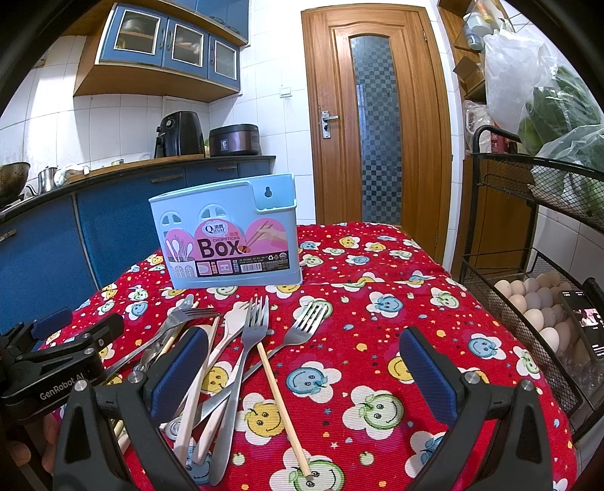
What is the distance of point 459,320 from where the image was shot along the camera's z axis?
7.11 inches

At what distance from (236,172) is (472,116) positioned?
1267 millimetres

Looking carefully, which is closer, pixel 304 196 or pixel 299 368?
pixel 299 368

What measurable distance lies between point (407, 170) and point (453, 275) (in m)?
0.684

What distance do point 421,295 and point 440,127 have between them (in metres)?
1.325

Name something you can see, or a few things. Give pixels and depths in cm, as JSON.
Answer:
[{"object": "blue box", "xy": [227, 238], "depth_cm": 26.0}, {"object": "table", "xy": [378, 340], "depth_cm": 18.0}]

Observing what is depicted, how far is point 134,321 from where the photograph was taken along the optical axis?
0.221 metres

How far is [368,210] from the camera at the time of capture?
1.373 meters

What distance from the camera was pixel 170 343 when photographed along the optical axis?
0.184 metres

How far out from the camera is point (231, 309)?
0.240m

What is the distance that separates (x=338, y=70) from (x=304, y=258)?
1.352 metres

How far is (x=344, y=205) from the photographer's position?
4.578 feet

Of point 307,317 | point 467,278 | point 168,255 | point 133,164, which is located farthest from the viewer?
point 133,164

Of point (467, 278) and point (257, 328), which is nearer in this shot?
point (257, 328)

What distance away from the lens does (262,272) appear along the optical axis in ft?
0.940

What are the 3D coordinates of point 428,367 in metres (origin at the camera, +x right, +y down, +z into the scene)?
(0.049, 0.041, 0.075)

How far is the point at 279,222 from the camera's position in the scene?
0.867 feet

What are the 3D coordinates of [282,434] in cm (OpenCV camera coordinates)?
(-1.2, 10.5, 11.3)
